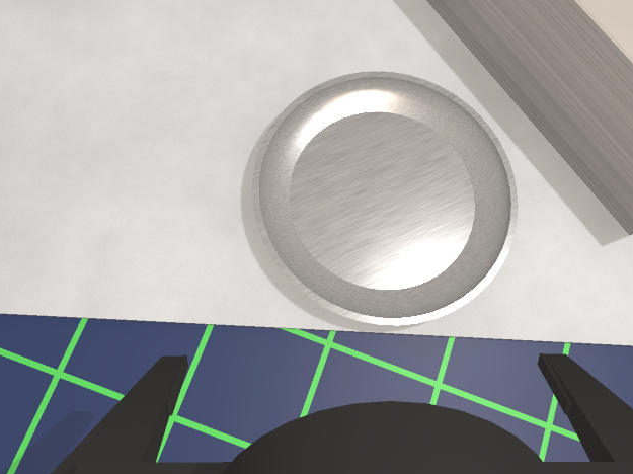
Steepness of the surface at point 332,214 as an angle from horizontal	0 deg
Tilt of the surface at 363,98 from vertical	68 deg
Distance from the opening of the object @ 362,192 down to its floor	1 cm
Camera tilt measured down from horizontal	74 deg
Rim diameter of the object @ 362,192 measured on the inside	13 cm
